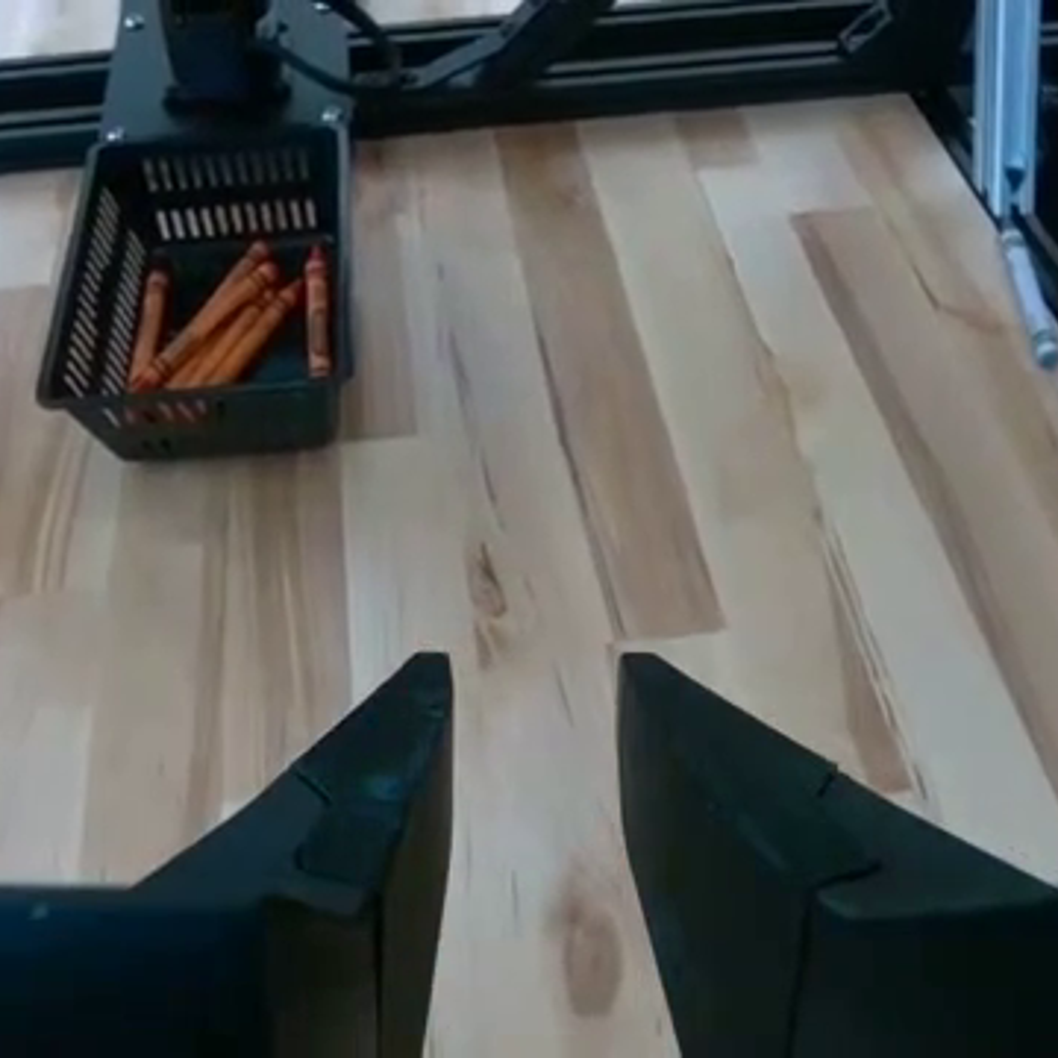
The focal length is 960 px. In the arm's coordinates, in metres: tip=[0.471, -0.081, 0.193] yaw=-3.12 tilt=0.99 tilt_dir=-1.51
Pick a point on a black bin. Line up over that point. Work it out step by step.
Black bin: pixel (207, 415)
Spot straight below the gripper: (529, 1025)
Error right in the picture ≈ -0.112 m
Error up in the picture ≈ 0.197 m
Picture right, in the arm's axes = (cos(yaw), sin(yaw)) = (cos(-3.12), sin(-3.12)) = (-1.000, -0.022)
Picture up, in the arm's axes = (-sin(yaw), cos(yaw)) = (0.022, -1.000)
Move = error right × picture right + error up × picture up = -0.112 × (-1.000, -0.022) + 0.197 × (0.022, -1.000) = (0.116, -0.195) m
Goal = tip + move = (0.471, -0.081) + (0.116, -0.195) = (0.587, -0.276) m
Length of the move = √(0.116² + (-0.195)²) = 0.227 m
Lined up before moving (within 0.02 m)? 0.227 ≥ 0.02, so no
